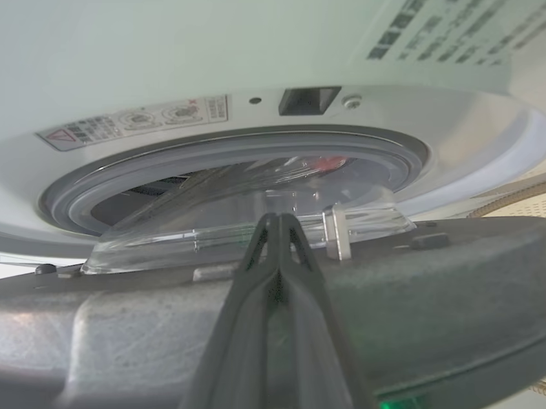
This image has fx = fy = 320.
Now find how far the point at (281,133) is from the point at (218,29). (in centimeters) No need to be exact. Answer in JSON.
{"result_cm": 9}
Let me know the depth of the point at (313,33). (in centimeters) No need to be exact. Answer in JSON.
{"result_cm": 8}
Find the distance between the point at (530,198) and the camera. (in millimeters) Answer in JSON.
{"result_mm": 340}
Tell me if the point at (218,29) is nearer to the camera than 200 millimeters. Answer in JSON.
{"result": true}
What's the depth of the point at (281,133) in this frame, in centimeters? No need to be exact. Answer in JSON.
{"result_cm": 16}
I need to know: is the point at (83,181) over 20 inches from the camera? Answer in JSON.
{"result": false}
